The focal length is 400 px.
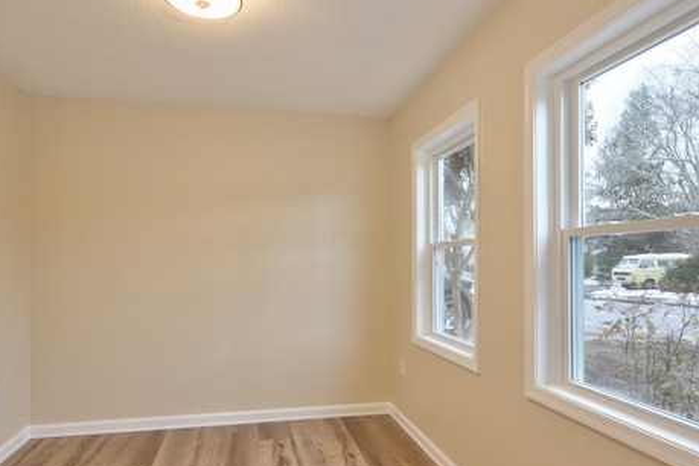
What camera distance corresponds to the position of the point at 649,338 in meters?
1.42

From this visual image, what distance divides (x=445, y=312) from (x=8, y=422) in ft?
10.3

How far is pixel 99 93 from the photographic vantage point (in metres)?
2.94

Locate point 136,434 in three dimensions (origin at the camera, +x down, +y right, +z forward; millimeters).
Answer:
(1521, -1607, 2860)

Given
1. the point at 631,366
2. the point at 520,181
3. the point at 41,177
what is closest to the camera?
the point at 631,366

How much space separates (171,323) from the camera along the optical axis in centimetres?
305

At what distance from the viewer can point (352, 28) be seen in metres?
2.19

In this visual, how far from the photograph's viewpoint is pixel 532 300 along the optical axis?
1.77m

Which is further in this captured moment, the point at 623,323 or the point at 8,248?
the point at 8,248

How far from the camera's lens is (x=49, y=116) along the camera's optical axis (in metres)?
2.96

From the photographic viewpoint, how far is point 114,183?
3.03 meters

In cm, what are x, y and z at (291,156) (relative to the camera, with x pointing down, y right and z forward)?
(-64, -49, 336)

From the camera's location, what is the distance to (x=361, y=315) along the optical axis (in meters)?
3.43

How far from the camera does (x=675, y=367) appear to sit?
1.32m

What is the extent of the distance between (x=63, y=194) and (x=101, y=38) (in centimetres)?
131

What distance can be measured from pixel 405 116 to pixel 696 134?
216 cm

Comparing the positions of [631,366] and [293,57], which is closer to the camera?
[631,366]

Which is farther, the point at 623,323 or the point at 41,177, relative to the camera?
the point at 41,177

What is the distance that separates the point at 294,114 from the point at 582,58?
7.36 ft

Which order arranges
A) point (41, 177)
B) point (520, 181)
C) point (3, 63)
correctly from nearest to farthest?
1. point (520, 181)
2. point (3, 63)
3. point (41, 177)

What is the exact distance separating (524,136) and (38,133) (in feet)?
10.9

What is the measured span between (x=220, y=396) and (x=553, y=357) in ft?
8.16

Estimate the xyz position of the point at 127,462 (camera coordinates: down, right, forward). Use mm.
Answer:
(1485, -1440, 2448)
